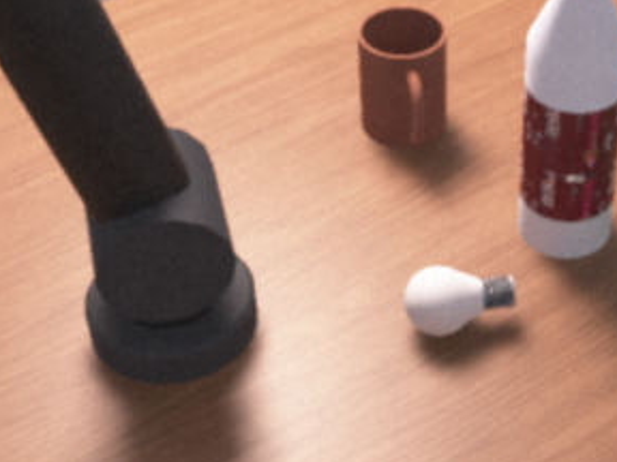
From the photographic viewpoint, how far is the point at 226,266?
1.025m

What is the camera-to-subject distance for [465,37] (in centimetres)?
137.4

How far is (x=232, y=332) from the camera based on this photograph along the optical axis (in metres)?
1.076

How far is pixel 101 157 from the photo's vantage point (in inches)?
37.71

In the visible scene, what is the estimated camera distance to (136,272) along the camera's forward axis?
1012mm

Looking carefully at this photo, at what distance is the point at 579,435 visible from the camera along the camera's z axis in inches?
40.35

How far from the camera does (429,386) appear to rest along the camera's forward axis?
106.7 centimetres

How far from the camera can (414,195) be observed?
3.994ft

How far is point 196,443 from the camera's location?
1.044m
